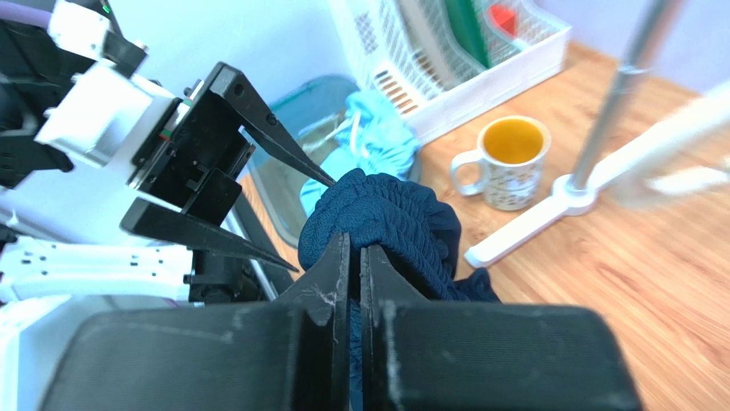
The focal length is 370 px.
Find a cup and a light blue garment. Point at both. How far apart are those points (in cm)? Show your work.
Cup: pixel (513, 140), depth ~ 52.5 cm
Light blue garment: pixel (386, 147), depth ~ 56.9 cm
Gap in the image plane ~ 17.9 cm
Depth gap = 56.9 - 52.5 = 4.4 cm
Distance = sqrt(gap in the image plane**2 + depth gap**2) = sqrt(17.9**2 + 4.4**2) = 18.4 cm
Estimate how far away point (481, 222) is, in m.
0.568
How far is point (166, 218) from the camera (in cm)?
22.3
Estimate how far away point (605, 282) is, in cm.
47.6
